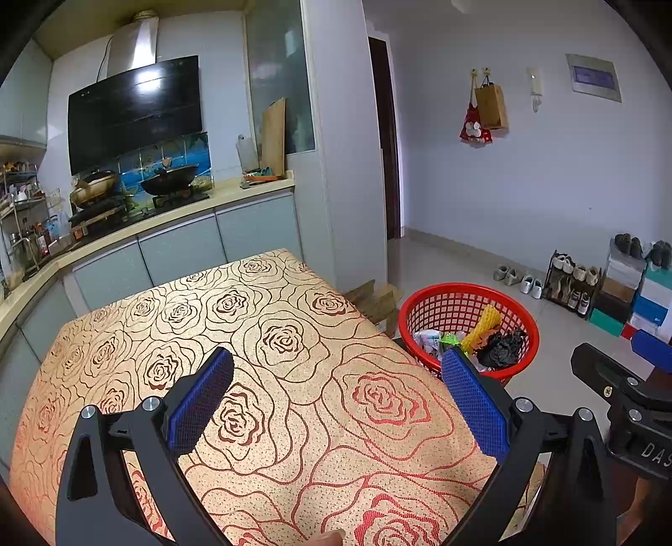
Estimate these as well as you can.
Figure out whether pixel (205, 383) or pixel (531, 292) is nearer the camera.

pixel (205, 383)

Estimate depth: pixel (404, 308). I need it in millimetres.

360 millimetres

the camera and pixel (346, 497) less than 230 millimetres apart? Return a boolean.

true

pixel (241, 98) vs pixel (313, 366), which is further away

pixel (241, 98)

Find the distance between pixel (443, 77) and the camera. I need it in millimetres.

1483 millimetres

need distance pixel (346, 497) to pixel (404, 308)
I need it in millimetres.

265 millimetres

